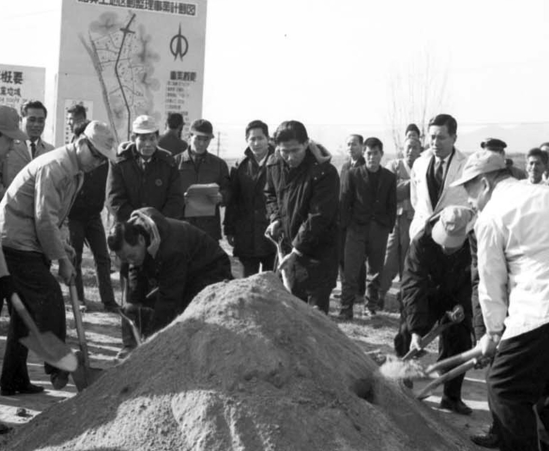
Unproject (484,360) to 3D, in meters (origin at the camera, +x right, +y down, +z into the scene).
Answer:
(1.17, 0.75, 5.42)

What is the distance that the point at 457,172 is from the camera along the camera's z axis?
7317 mm

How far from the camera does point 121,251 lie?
256 inches

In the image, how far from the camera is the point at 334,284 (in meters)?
8.52

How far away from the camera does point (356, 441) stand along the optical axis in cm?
498

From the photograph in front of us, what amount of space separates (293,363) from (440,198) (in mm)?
2423

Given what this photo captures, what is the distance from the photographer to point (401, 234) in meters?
11.6

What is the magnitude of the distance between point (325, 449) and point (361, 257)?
6158mm

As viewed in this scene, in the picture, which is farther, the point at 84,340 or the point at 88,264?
the point at 88,264

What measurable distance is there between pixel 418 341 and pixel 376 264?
4409mm

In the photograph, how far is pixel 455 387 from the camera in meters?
6.81

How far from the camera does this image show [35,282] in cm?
655

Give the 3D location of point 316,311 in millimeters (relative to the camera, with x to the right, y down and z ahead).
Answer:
(265, 540, 6143)

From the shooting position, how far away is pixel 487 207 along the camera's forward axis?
5.13 m

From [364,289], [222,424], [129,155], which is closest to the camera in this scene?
[222,424]

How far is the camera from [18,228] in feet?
21.2

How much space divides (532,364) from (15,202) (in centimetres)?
353

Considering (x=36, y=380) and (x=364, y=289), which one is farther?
(x=364, y=289)

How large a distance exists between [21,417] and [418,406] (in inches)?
97.9

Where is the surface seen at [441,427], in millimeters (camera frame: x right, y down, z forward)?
(986, 1193, 5758)

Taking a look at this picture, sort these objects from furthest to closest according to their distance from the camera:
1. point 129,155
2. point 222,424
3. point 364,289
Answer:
point 364,289, point 129,155, point 222,424

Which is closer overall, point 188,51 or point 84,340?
point 84,340

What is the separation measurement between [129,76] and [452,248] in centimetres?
757
